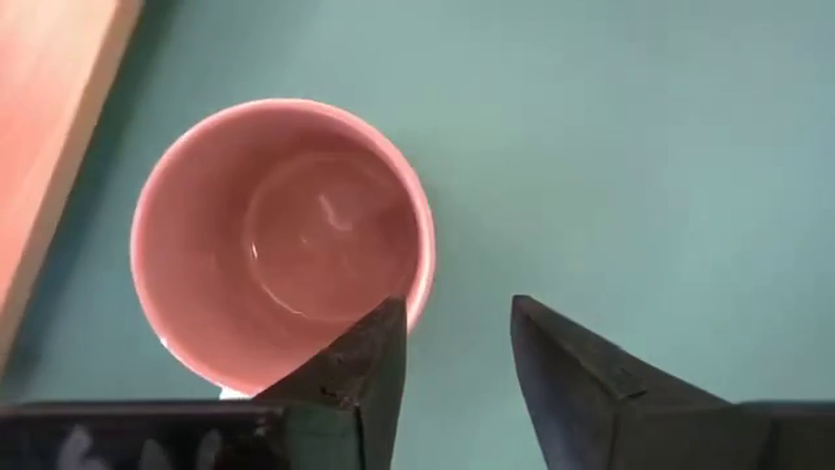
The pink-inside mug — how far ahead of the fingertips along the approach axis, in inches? About 2.9 inches.
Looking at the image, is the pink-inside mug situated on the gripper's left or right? My answer: left.
